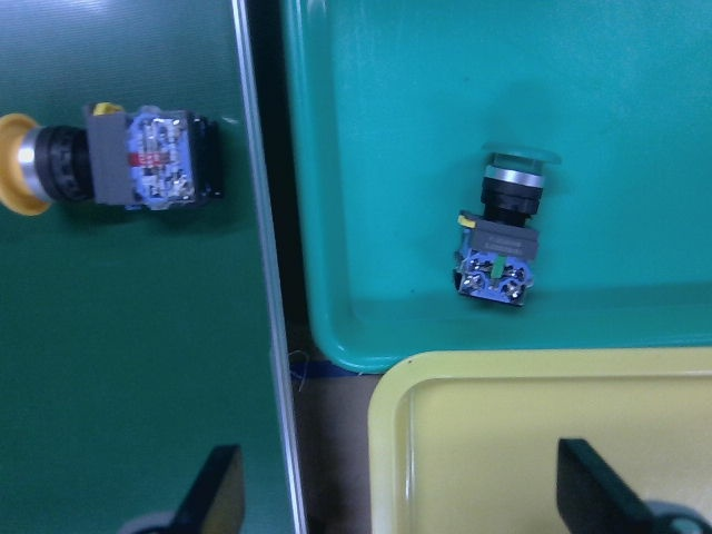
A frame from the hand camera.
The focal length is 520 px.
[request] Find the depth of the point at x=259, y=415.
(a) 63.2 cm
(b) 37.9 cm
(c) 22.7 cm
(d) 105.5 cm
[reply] c
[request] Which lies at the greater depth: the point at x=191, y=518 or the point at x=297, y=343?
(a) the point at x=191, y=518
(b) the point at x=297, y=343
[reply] b
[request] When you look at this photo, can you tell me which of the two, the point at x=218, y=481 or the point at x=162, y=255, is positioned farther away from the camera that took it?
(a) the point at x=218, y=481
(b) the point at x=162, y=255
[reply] b
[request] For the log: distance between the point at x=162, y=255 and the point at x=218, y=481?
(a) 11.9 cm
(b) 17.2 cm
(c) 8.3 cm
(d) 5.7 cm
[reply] a
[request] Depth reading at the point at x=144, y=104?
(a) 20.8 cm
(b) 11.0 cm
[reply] a
